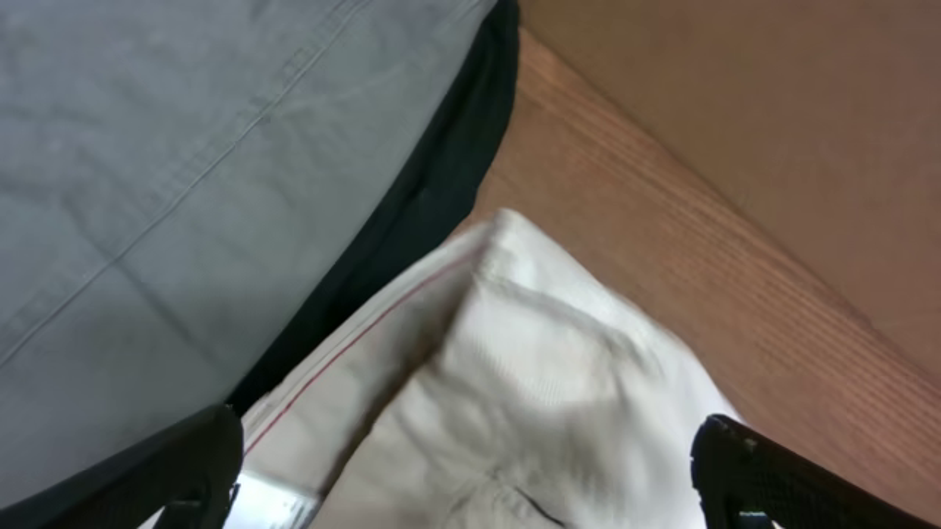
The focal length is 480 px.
How much up-down offset separates the grey garment at (213, 119) from the TCP's approach line in the tool frame?
[1] 3.7 centimeters down
[2] 3.7 centimeters up
=> [2]
How much approach distance remains between the fingertips and the black garment at (427, 204)?
[1] 24.6 centimeters
[2] 16.2 centimeters
=> [2]
Do I correct left or right to get aligned with the grey garment at (213, 119)?
[1] right
[2] left
=> [2]
Tell me the sideways offset of the black garment at (427, 204) relative to the end effector.
[1] 2.3 centimeters right
[2] 2.3 centimeters left
=> [2]
